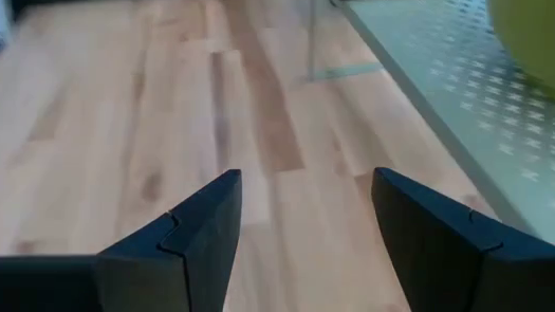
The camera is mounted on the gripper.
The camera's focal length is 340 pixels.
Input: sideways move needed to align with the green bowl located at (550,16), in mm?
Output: right: 100
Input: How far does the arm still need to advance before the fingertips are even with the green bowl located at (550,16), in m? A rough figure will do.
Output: 0.05
